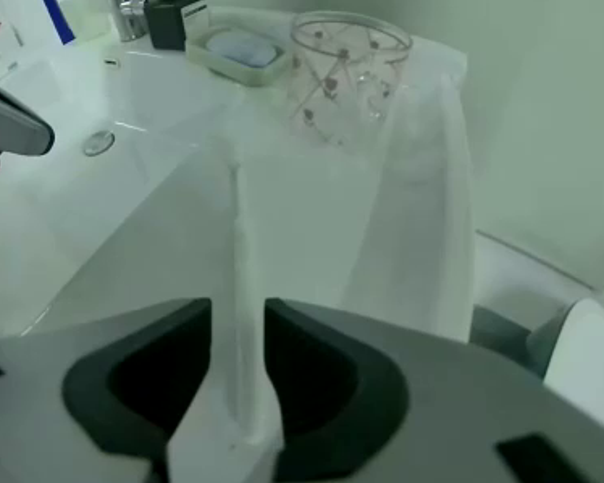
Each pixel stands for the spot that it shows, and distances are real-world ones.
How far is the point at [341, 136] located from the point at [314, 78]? 5.0 cm
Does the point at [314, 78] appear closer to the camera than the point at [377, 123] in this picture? yes
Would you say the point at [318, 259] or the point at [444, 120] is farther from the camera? the point at [444, 120]
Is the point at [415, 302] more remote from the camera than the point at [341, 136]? no
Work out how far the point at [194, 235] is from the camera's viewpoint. 15.4 cm
